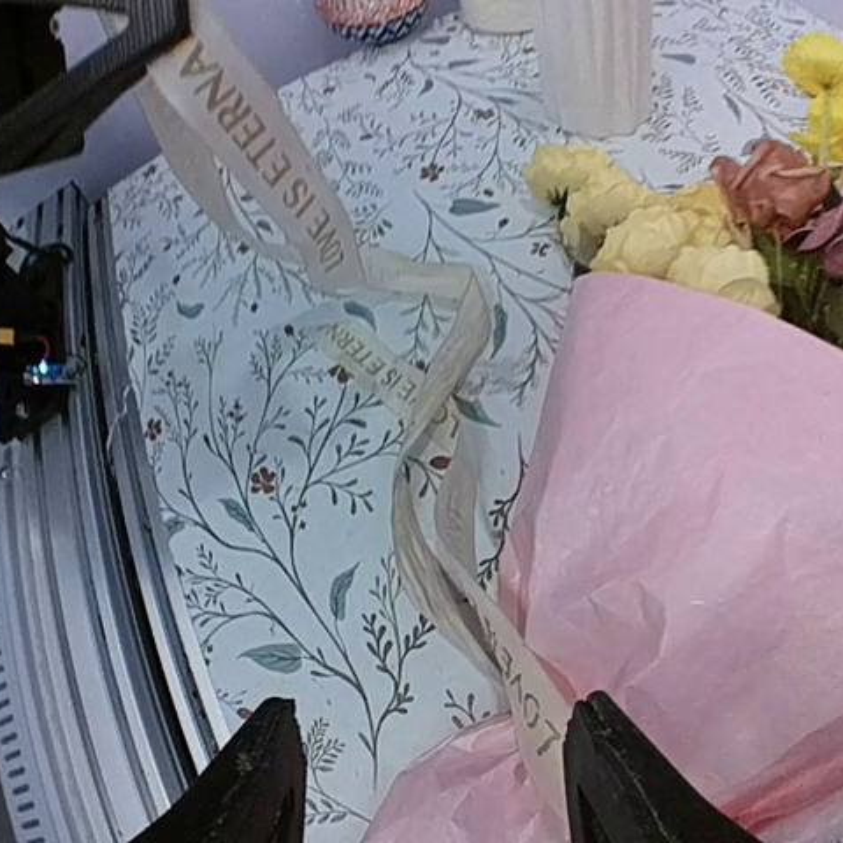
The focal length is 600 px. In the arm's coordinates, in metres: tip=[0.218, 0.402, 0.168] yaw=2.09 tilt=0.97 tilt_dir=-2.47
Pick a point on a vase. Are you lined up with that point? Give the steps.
Vase: pixel (592, 43)
Going straight down, the gripper lands at: (499, 720)
Offset right in the image: about 0.092 m
Offset up in the image: about 0.349 m
Image right, in the arm's axes = (cos(yaw), sin(yaw)) = (cos(2.09), sin(2.09)) = (-0.496, 0.868)
Image up, in the arm's axes = (-sin(yaw), cos(yaw)) = (-0.868, -0.496)
Move = offset right * image right + offset up * image up = 0.092 * (-0.496, 0.868) + 0.349 * (-0.868, -0.496) = (-0.349, -0.093) m
Target = tip + move = (0.218, 0.402) + (-0.349, -0.093) = (-0.131, 0.309) m
Length of the move = sqrt((-0.349)^2 + (-0.093)^2) = 0.361 m
Lined up (within 0.02 m)? 0.361 >= 0.02, so no
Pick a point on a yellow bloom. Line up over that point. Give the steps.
Yellow bloom: pixel (819, 62)
Going straight down, the gripper lands at: (499, 720)
Offset right in the image: about 0.196 m
Offset up in the image: about 0.258 m
Image right, in the arm's axes = (cos(yaw), sin(yaw)) = (cos(2.09), sin(2.09)) = (-0.496, 0.868)
Image up, in the arm's axes = (-sin(yaw), cos(yaw)) = (-0.868, -0.496)
Move = offset right * image right + offset up * image up = 0.196 * (-0.496, 0.868) + 0.258 * (-0.868, -0.496) = (-0.321, 0.042) m
Target = tip + move = (0.218, 0.402) + (-0.321, 0.042) = (-0.103, 0.444) m
Length of the move = sqrt((-0.321)^2 + 0.042^2) = 0.324 m
Lined up before moving (within 0.02 m)? 0.324 >= 0.02, so no
